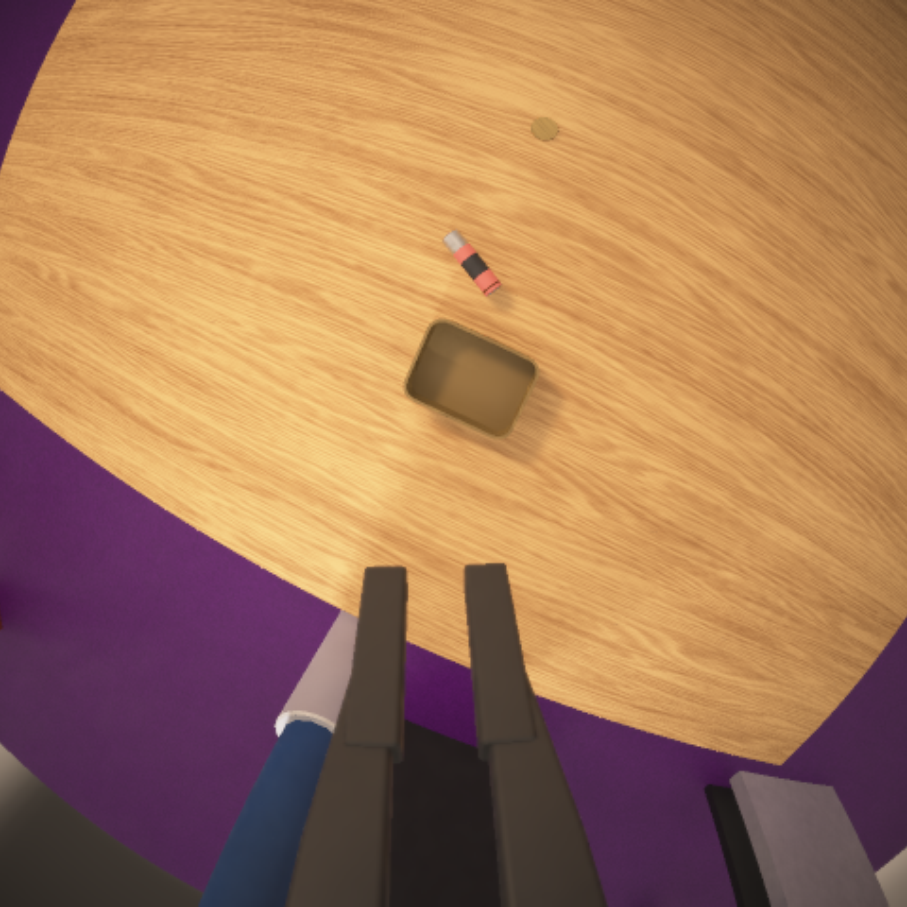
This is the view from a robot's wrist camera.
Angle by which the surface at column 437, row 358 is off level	1 deg
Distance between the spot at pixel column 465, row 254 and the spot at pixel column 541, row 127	11.5 centimeters
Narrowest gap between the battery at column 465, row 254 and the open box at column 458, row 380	2.5 centimeters
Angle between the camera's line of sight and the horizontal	74 deg
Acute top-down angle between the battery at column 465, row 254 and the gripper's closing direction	54 deg
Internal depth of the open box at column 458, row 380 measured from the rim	2.0 centimeters
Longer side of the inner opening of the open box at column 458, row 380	7.7 centimeters
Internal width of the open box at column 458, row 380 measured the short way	5.6 centimeters
